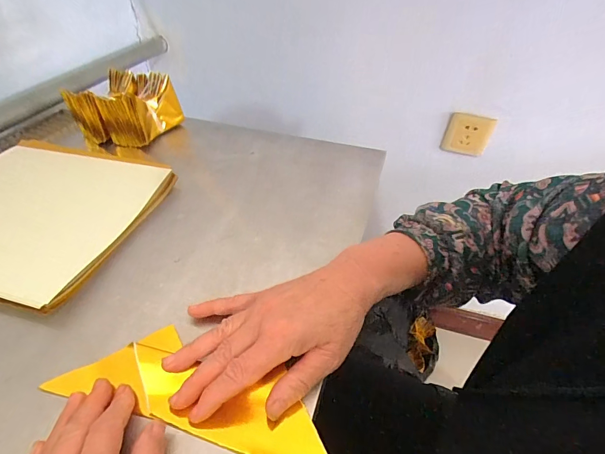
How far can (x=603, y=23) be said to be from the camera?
546mm

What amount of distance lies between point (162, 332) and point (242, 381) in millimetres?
98

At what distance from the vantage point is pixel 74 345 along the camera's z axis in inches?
12.17

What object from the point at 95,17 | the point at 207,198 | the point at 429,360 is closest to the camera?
the point at 207,198

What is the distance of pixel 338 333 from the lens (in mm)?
268

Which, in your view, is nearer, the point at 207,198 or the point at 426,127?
the point at 207,198

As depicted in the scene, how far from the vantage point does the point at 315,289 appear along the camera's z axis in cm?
28.7

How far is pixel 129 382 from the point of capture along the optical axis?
276mm

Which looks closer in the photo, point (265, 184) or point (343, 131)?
point (265, 184)

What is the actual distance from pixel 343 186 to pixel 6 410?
404mm

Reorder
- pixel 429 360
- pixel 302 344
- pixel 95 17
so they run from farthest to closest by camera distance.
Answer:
pixel 429 360 → pixel 95 17 → pixel 302 344

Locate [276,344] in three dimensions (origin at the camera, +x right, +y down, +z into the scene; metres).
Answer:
(-0.020, 0.087, 0.259)

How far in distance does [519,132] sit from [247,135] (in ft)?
1.94

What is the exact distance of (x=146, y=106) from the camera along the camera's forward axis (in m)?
0.51

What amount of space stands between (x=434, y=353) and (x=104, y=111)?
1026 millimetres

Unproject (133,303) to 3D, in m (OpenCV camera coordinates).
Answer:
(-0.164, 0.074, 0.339)

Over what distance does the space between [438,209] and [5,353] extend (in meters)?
0.42

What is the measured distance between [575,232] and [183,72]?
2.714 feet

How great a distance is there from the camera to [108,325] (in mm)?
323

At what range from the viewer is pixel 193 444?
254mm

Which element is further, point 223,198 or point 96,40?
point 96,40

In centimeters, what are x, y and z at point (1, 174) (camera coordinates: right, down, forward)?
(-40.4, -7.0, 46.9)

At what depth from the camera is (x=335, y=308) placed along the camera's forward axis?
0.907 ft
